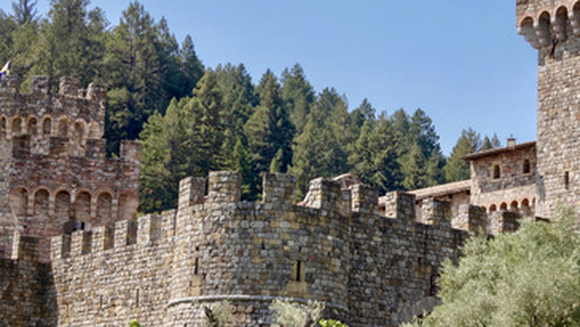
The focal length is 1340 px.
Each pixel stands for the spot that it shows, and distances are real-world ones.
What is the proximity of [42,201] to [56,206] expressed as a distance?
0.46m

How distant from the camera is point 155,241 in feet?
102

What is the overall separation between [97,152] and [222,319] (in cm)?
1705

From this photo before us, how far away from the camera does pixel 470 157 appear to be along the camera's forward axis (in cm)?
3799

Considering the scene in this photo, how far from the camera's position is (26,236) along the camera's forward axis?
115 ft

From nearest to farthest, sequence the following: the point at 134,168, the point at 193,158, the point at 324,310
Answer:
the point at 324,310
the point at 134,168
the point at 193,158

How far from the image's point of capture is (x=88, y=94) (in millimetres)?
44606

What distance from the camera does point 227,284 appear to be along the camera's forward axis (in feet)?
88.7

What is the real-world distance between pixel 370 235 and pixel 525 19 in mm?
7820

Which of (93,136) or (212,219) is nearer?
(212,219)

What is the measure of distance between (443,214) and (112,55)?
166 ft

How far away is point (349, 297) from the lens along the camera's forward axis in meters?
28.8

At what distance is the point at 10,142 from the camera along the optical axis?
138ft

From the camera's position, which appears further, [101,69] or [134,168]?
[101,69]

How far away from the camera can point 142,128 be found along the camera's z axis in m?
74.6

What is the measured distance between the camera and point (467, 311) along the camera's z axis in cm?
2703

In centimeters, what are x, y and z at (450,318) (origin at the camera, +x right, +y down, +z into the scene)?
(327, 316, 2728)

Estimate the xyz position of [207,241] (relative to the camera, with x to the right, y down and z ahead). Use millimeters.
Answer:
(-1674, 1596, 27483)

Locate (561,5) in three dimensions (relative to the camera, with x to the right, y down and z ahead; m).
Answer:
(6.68, -3.88, 32.63)

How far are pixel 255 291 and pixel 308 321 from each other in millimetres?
1283

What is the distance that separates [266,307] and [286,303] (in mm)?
421

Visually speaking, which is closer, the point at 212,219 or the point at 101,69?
the point at 212,219

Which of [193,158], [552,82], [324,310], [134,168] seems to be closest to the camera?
[324,310]
